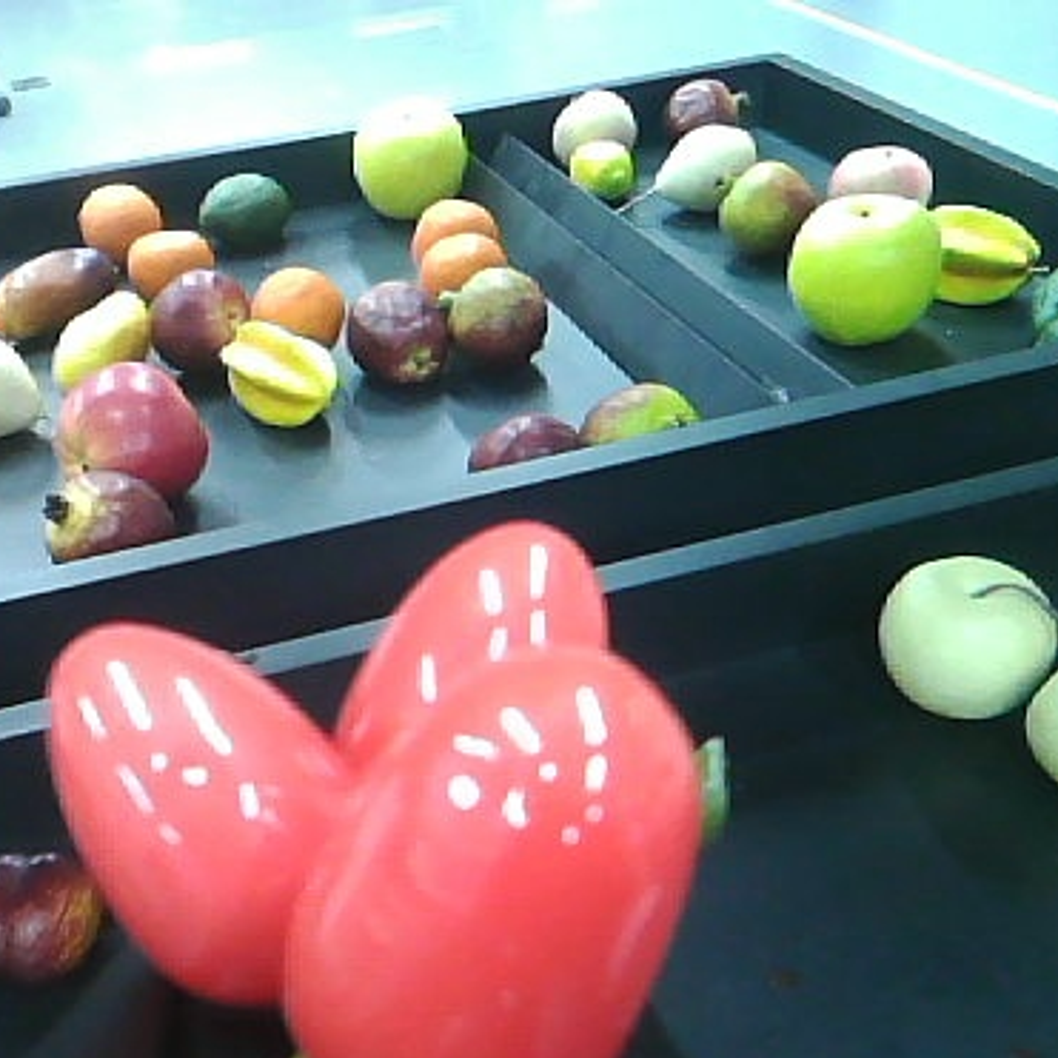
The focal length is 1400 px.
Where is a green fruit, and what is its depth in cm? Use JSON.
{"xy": [240, 206], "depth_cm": 132.5}
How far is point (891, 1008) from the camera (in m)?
0.593
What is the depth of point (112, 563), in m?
0.791
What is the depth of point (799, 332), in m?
1.109
